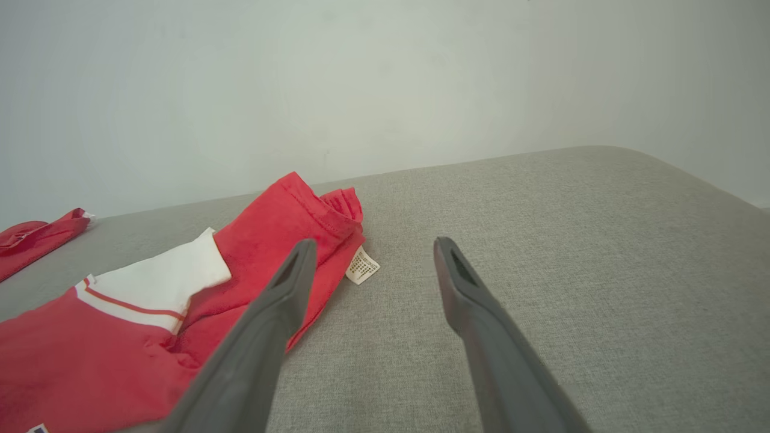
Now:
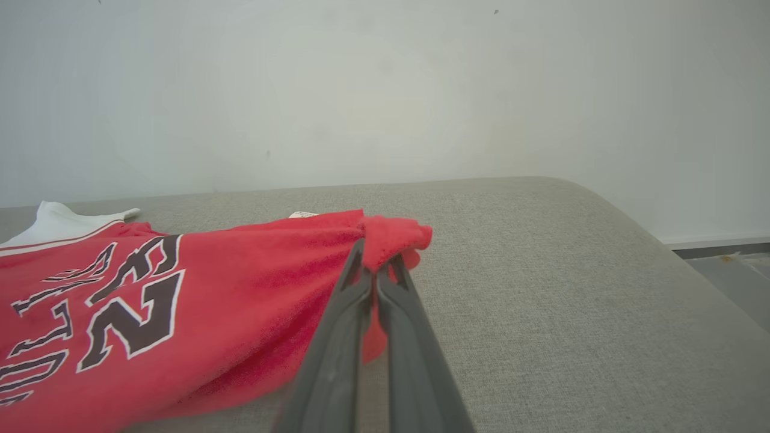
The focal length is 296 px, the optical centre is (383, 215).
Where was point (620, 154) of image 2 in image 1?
[667, 122]
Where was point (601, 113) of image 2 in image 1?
[642, 82]
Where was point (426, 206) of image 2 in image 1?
[483, 175]
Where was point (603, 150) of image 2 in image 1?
[649, 118]
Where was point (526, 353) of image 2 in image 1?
[600, 269]
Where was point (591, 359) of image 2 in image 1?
[662, 271]
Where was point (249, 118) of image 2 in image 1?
[310, 122]
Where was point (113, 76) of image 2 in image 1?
[196, 97]
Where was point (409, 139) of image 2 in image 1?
[455, 126]
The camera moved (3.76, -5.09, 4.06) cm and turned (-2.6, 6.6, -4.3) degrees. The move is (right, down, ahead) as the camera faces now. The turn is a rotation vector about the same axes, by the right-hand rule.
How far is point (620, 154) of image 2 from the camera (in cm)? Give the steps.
Match in image 1: (667, 122)
Lens distortion: too large to triangulate
Estimated depth ≈ 56.3 cm
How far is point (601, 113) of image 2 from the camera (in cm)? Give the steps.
Match in image 1: (642, 82)
Lens distortion: too large to triangulate
Estimated depth ≈ 51.8 cm
